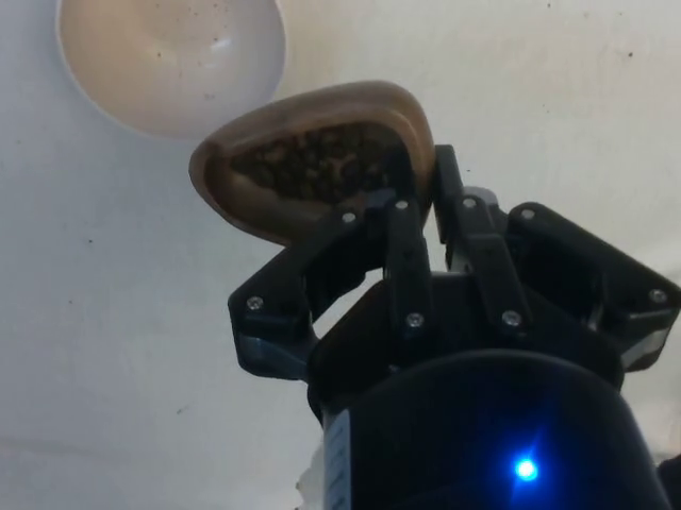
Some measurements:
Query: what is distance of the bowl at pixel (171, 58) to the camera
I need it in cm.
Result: It's roughly 39.6 cm from the lens.
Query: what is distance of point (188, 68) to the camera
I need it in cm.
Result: It's roughly 40.0 cm from the lens.
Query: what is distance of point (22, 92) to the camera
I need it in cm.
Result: It's roughly 40.9 cm from the lens.
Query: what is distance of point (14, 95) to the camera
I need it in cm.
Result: It's roughly 41.0 cm from the lens.
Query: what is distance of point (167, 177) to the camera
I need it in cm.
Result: It's roughly 46.2 cm from the lens.
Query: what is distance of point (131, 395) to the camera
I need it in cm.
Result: It's roughly 61.8 cm from the lens.
